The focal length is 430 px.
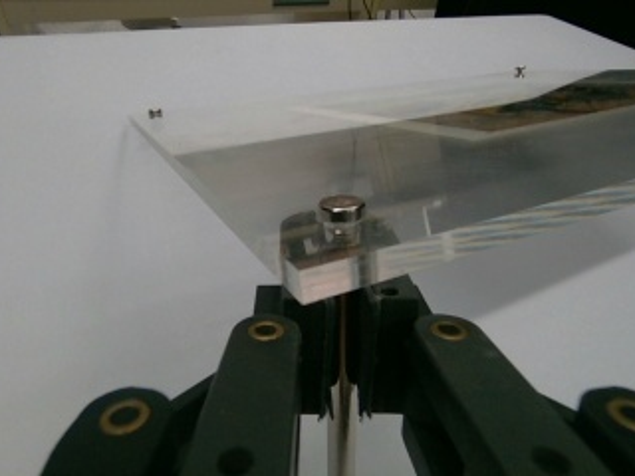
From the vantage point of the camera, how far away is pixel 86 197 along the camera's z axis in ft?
0.68

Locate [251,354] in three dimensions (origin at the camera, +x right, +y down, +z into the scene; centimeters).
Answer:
(-1.1, 1.8, 6.7)

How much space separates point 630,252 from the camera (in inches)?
8.95

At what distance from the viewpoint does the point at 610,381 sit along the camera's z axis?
0.17 m

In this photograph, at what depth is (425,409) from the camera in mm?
73

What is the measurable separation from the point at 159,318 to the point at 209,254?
0.126 ft

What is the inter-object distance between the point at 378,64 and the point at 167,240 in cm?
27.2

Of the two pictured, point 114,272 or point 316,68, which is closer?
point 114,272

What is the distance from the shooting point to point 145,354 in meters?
0.15

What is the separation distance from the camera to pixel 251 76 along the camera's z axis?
13.14 inches

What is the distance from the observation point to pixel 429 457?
6.9 centimetres

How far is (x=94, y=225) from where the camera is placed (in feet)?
0.64

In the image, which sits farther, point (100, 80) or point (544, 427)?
point (100, 80)

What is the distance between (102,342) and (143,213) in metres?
0.07

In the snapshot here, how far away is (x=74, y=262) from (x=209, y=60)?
234 millimetres

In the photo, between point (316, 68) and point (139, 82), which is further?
point (316, 68)

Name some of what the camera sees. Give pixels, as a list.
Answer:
- small silver stud (340, 211)

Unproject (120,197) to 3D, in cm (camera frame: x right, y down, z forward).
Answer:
(-10.0, -2.1, 21.0)
